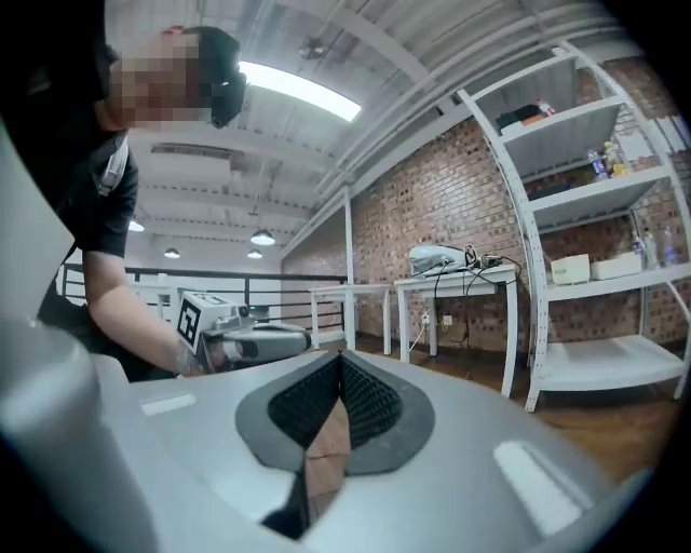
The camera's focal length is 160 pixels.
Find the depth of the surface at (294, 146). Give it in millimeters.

1956

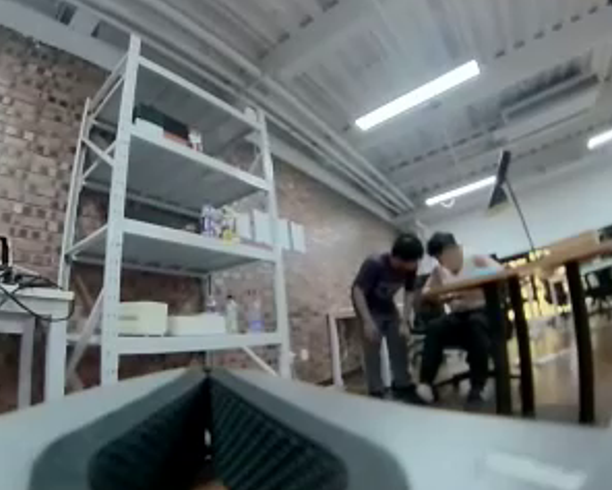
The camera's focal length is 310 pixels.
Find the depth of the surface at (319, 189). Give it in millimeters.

3504

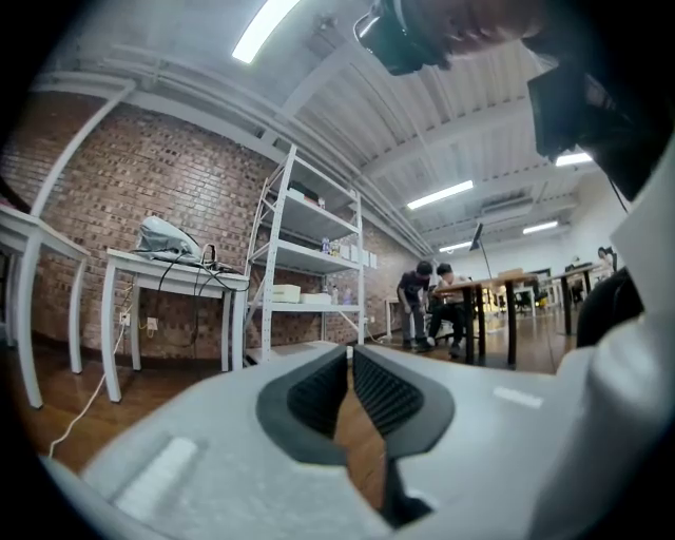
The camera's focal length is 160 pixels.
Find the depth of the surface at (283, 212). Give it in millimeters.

1318

